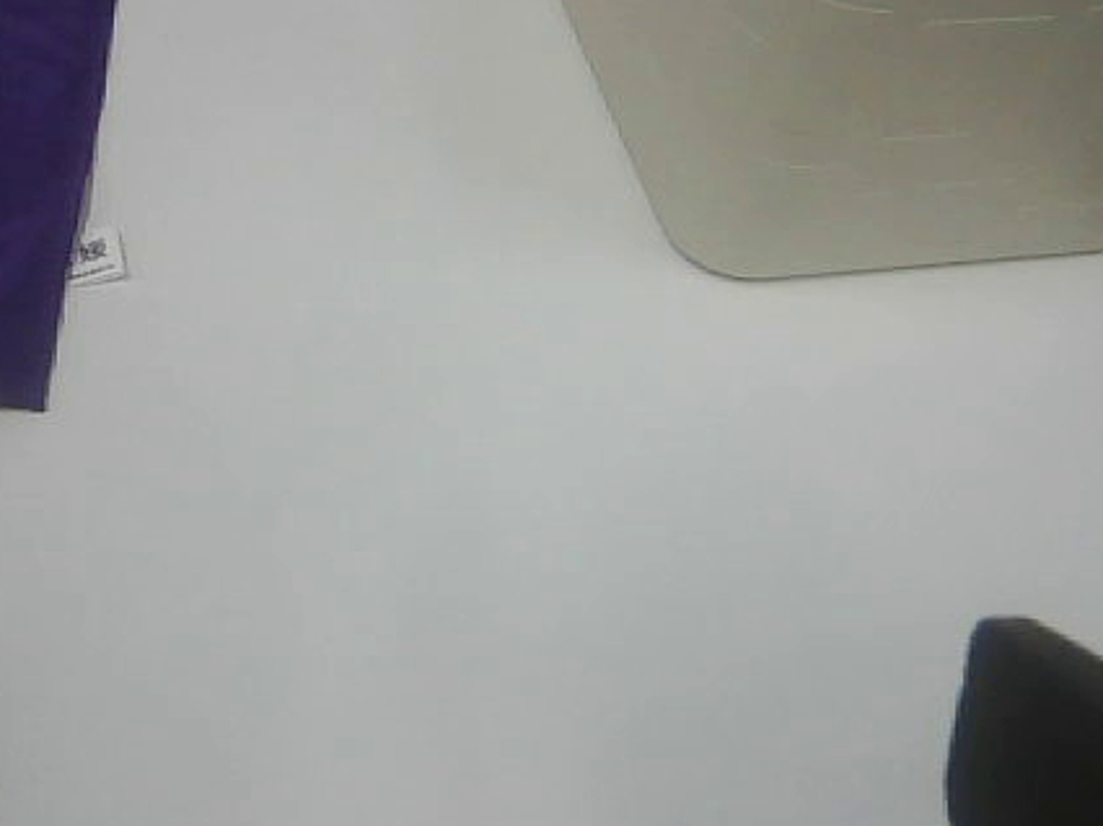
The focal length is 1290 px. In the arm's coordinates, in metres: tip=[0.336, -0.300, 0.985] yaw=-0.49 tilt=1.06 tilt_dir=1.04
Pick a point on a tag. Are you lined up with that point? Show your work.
Tag: pixel (99, 257)
Spot straight below the gripper: below the picture
Error right in the picture ≈ -0.100 m
Error up in the picture ≈ 0.270 m
Picture right, in the arm's axes = (cos(yaw), sin(yaw)) = (cos(-0.49), sin(-0.49)) = (0.882, -0.471)
Picture up, in the arm's axes = (-sin(yaw), cos(yaw)) = (0.471, 0.882)
Move = error right × picture right + error up × picture up = -0.100 × (0.882, -0.471) + 0.270 × (0.471, 0.882) = (0.039, 0.285) m
Target = tip + move = (0.336, -0.300) + (0.039, 0.285) = (0.375, -0.015) m
Length of the move = √(0.039² + 0.285²) = 0.288 m
Lined up (within 0.02 m)? 0.288 ≥ 0.02, so no
